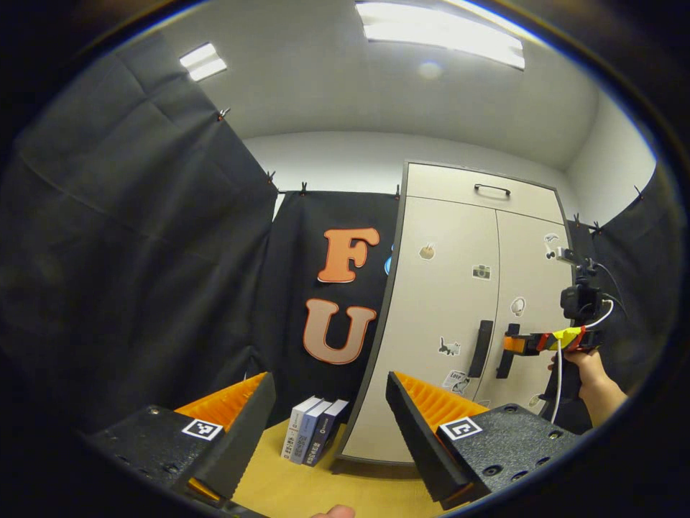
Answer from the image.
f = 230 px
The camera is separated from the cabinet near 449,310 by 47cm.
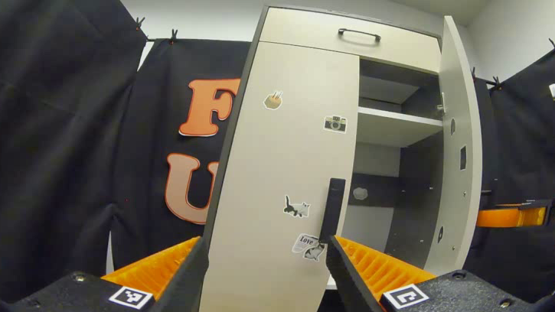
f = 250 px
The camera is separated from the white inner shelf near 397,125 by 55cm.
